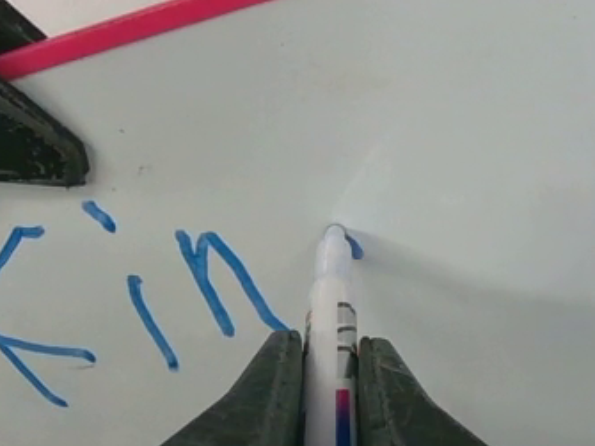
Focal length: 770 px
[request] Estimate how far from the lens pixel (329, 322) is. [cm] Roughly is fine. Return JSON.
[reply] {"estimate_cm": 14}
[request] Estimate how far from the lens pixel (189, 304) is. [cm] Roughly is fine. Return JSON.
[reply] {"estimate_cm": 20}
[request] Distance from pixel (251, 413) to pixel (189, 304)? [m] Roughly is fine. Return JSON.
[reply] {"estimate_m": 0.11}
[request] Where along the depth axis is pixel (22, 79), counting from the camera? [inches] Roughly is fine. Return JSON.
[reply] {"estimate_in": 7}
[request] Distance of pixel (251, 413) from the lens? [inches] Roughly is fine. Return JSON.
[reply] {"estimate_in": 4}
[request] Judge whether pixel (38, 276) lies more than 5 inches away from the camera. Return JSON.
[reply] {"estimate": true}
